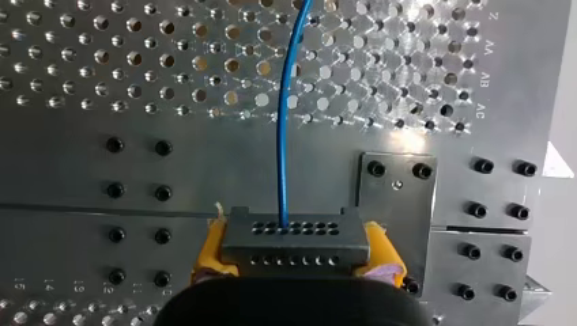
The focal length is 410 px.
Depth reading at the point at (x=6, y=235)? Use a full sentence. As far as I can tell, the point at (x=6, y=235) is 274 millimetres from the camera.
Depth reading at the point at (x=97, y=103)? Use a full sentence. As far as I can tell, the point at (x=97, y=103) is 260 millimetres from the camera.
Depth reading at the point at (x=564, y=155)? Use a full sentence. As far as I can tell, the point at (x=564, y=155) is 293 millimetres from the camera.
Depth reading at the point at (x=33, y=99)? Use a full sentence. As far as I can tell, the point at (x=33, y=99) is 259 millimetres from the camera.
